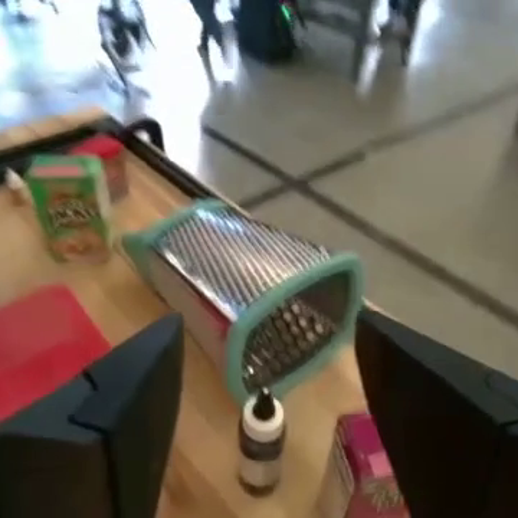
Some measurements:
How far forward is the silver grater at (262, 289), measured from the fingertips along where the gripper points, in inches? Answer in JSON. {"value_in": 9.5}
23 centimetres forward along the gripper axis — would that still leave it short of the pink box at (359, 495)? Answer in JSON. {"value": false}
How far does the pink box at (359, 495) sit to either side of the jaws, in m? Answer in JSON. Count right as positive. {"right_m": 0.061}
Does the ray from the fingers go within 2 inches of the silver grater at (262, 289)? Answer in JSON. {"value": false}
